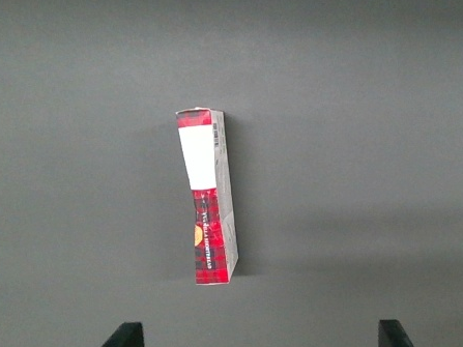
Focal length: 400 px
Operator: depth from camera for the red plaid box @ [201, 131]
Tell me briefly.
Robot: Looks like 42.9 cm.
